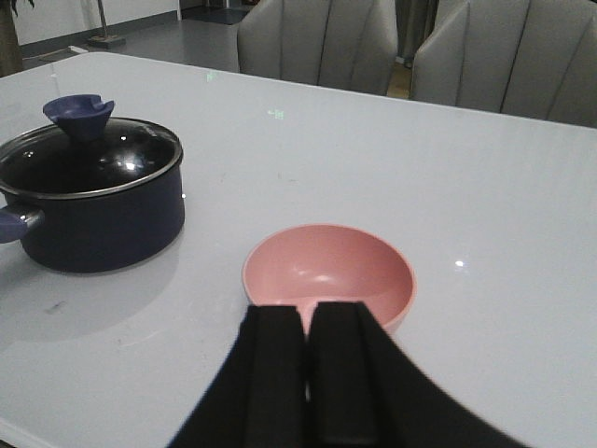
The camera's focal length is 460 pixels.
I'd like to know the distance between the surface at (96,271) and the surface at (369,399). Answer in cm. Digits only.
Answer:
39.9
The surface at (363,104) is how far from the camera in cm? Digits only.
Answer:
86.2
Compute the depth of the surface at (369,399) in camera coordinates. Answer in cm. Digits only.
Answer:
8.4
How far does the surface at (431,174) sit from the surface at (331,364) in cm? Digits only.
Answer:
57.2
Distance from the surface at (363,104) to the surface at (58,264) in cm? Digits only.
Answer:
61.0
